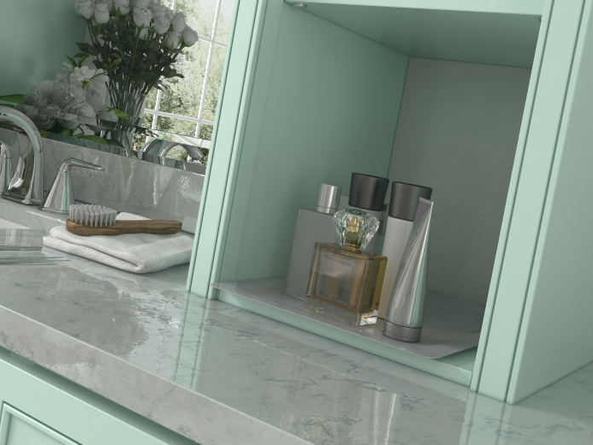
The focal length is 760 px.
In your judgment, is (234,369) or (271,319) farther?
(271,319)

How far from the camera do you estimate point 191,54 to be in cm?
171

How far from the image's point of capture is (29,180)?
5.61ft

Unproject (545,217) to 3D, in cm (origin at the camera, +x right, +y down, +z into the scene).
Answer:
(27, 0, 81)

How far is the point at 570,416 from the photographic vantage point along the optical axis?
2.69 feet

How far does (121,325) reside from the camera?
878mm

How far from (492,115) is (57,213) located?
3.06ft

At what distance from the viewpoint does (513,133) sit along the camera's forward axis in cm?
128

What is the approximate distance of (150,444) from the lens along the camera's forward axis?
0.75 m

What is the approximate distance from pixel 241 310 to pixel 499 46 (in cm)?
54

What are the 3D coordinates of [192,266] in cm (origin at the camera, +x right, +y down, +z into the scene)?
(-15, 6, 110)

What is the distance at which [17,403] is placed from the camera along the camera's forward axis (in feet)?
2.84

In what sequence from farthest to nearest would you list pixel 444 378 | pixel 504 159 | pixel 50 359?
1. pixel 504 159
2. pixel 444 378
3. pixel 50 359

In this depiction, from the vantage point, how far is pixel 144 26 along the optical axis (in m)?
1.80

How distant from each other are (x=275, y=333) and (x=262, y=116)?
1.04 feet

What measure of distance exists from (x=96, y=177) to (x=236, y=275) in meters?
0.87

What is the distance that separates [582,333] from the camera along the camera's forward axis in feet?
3.35

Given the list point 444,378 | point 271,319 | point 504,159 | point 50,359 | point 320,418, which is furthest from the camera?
point 504,159

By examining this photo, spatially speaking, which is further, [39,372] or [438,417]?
[39,372]

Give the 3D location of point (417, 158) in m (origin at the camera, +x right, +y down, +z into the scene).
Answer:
(0.22, -0.12, 1.38)

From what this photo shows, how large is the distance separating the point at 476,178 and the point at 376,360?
1.70ft

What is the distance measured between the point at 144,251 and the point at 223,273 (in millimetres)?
174

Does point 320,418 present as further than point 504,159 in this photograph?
No
